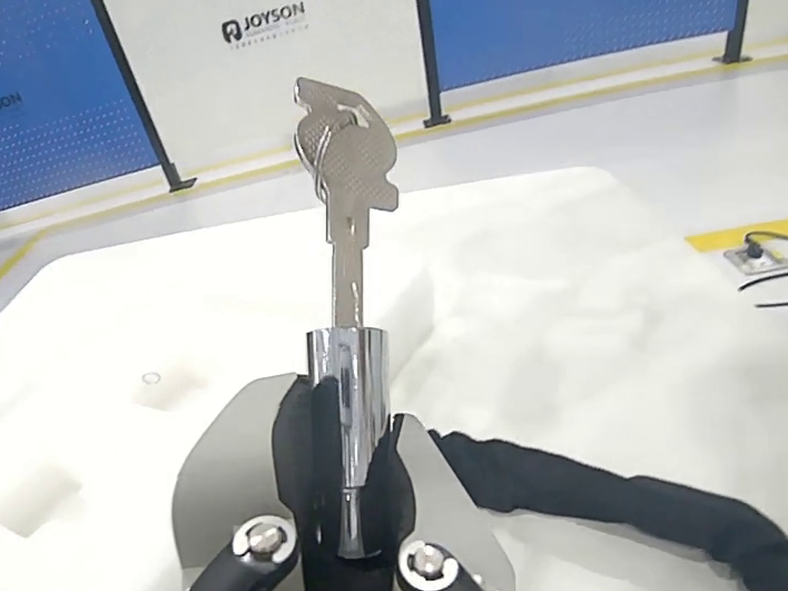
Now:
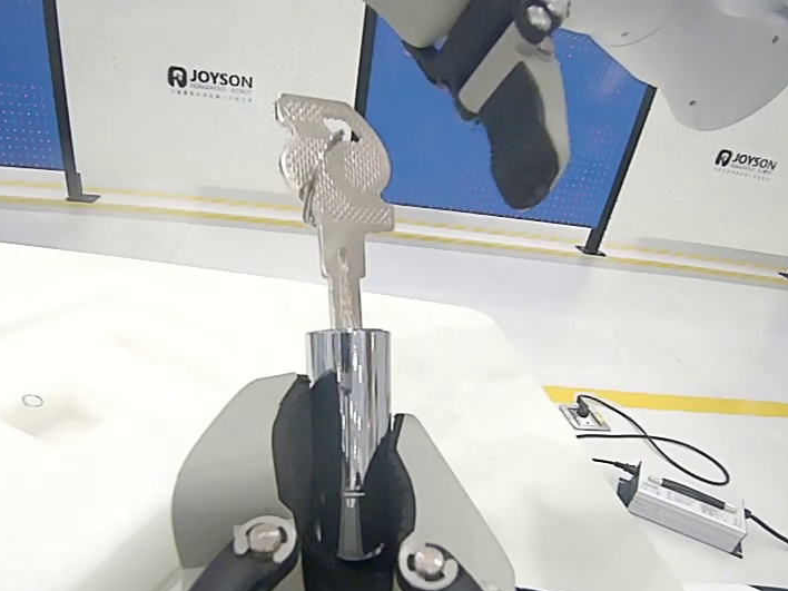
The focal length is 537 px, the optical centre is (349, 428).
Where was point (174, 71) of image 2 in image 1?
[227, 27]
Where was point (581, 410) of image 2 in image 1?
[752, 250]
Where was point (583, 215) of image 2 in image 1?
[714, 18]
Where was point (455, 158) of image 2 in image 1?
[541, 5]
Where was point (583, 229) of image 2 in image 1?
[719, 35]
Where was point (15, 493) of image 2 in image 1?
[148, 460]
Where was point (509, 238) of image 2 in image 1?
[629, 75]
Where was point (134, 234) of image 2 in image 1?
[235, 204]
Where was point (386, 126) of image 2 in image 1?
out of view
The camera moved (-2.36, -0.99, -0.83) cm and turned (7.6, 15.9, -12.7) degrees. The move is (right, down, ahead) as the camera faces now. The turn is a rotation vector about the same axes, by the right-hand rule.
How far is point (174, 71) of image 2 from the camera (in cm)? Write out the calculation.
In image 1: (227, 27)
Lens distortion: too large to triangulate
Depth: about 244.1 cm
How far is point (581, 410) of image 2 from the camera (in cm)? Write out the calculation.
In image 1: (752, 250)
Lens distortion: too large to triangulate
Depth: about 161.2 cm
